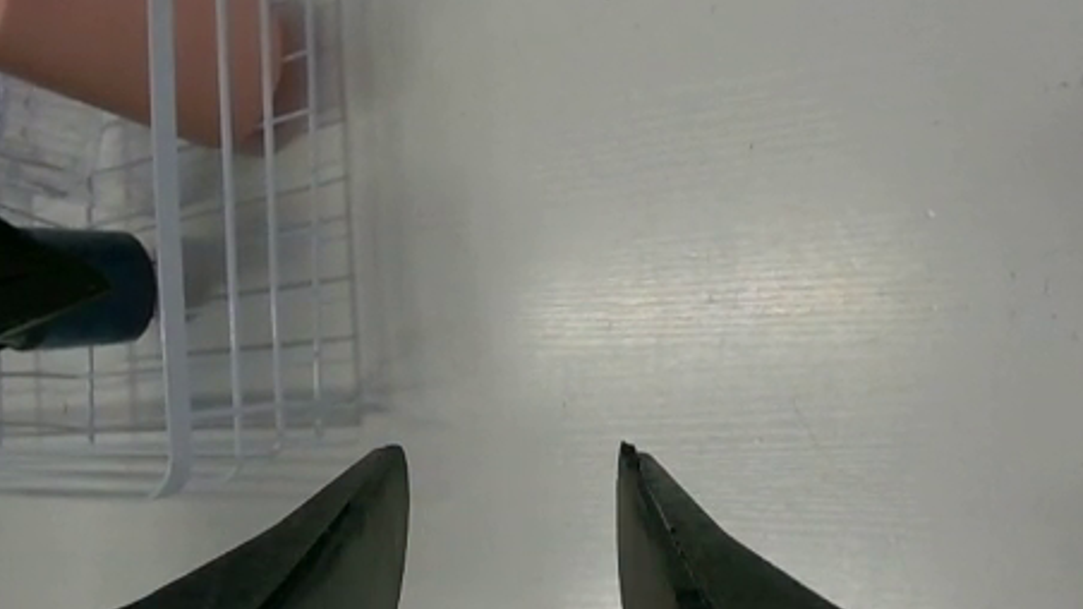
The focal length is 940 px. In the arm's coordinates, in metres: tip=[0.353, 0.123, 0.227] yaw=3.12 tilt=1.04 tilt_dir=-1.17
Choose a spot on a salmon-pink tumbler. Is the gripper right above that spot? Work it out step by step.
Salmon-pink tumbler: at (46, 5)
Spot straight below the gripper: (888, 425)
Error right in the picture ≈ -0.290 m
Error up in the picture ≈ 0.166 m
Picture right, in the arm's axes = (cos(yaw), sin(yaw)) = (cos(3.12), sin(3.12)) = (-1.000, 0.022)
Picture up, in the arm's axes = (-sin(yaw), cos(yaw)) = (-0.022, -1.000)
Move = error right × picture right + error up × picture up = -0.290 × (-1.000, 0.022) + 0.166 × (-0.022, -1.000) = (0.286, -0.172) m
New position = tip + move = (0.353, 0.123) + (0.286, -0.172) = (0.639, -0.049) m
Distance to move = √(0.286² + (-0.172)²) = 0.334 m
Lined up (within 0.02 m)? 0.334 ≥ 0.02, so no
